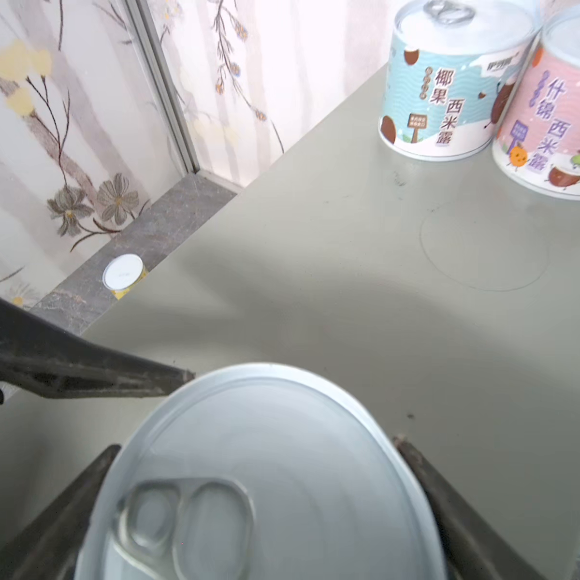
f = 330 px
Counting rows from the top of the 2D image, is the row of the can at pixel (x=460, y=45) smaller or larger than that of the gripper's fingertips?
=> Smaller.
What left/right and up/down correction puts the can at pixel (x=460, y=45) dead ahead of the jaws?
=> Right: 10.8 centimetres and up: 11.3 centimetres.
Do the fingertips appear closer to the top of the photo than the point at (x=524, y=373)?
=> No.
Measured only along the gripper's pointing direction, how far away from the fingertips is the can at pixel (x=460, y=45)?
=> 14.2 centimetres.
